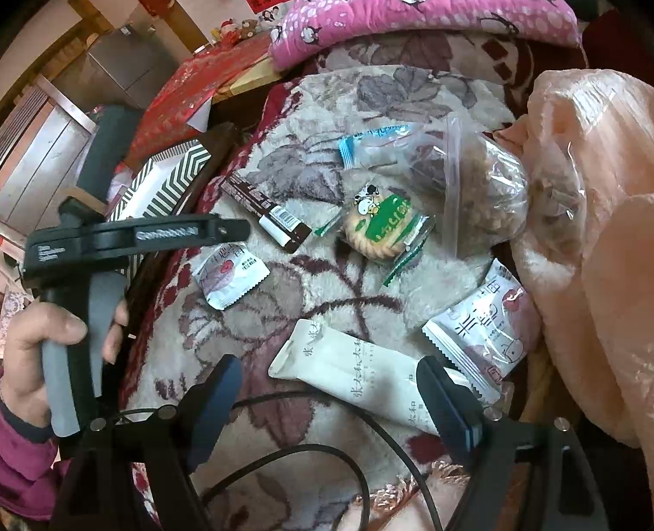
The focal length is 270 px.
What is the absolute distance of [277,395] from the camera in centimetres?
16.9

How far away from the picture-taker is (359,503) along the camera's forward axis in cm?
12.0

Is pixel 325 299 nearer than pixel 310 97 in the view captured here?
Yes

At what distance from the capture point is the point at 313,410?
0.159 metres

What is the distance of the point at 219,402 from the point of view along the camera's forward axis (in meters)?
0.080

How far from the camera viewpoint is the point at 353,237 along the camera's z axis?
0.597ft

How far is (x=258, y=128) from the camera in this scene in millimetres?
395

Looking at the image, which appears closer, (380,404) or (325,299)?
(380,404)

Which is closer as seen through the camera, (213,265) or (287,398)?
(287,398)

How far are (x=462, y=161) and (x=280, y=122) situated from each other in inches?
10.63

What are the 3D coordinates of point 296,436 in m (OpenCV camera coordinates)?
(-0.021, 0.116, 0.154)

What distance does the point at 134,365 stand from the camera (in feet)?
0.832

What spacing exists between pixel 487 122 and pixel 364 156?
17.5 centimetres

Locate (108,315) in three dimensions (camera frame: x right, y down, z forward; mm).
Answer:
(-142, 29, 127)

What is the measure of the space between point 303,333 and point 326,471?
99 millimetres

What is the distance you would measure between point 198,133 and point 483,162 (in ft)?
2.801

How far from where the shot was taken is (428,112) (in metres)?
0.262

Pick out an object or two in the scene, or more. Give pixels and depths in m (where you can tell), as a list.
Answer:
- pink quilted cushion (419, 17)
- peach fleece throw (606, 229)
- red patterned cloth (193, 86): 0.851 m
